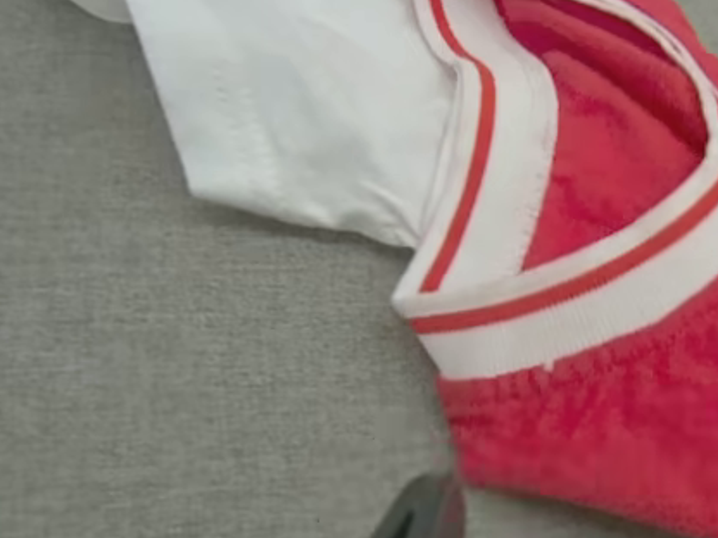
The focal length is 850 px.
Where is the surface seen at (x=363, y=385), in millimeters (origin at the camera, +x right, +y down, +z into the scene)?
(1, 24, 181)

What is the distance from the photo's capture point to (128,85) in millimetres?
238

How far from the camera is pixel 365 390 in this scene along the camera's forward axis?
0.589 ft

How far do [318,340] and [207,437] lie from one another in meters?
0.030

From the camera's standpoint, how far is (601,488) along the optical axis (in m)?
0.154

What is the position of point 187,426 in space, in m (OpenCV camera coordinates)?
(-0.031, 0.030, 0.173)

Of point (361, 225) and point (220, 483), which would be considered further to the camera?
point (361, 225)

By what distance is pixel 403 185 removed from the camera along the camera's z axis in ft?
0.653

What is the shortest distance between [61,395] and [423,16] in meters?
0.118

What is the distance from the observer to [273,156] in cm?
20.5

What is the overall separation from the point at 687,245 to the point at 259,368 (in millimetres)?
89

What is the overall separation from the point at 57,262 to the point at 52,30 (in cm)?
7.9

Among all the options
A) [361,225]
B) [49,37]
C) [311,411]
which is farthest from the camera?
[49,37]

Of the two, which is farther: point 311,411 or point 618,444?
point 311,411

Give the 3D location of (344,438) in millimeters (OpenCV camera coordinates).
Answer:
(-3, 33, 172)

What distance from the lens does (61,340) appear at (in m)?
0.185

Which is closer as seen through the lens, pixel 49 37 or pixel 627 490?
pixel 627 490

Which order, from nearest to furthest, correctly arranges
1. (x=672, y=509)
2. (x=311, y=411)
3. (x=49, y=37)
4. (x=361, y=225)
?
(x=672, y=509) → (x=311, y=411) → (x=361, y=225) → (x=49, y=37)

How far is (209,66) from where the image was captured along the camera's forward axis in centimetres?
21.1

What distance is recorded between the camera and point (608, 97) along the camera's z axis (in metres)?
0.206

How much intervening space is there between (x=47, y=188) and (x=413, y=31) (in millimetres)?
87

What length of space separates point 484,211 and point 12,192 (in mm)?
97

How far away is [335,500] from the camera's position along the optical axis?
16.3 cm
